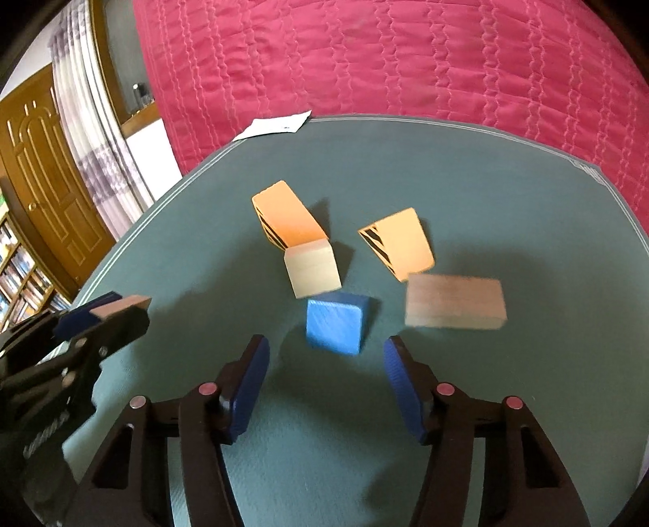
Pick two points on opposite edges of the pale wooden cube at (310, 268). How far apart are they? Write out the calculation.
Actual size ≈ 3.0 cm
Edge pixels: (288, 275), (335, 261)
Size in pixels = sqrt((335 - 288)^2 + (275 - 261)^2) = 49 px
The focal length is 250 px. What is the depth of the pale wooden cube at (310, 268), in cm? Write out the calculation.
Depth = focal length * actual size / size in pixels = 250 * 3.0 / 49 = 15.3 cm
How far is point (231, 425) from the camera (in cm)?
6.3
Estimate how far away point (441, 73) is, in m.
0.318
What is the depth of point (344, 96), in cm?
42.0
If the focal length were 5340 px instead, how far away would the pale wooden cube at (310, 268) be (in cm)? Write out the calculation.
Depth = focal length * actual size / size in pixels = 5340 * 3.0 / 49 = 326.9 cm
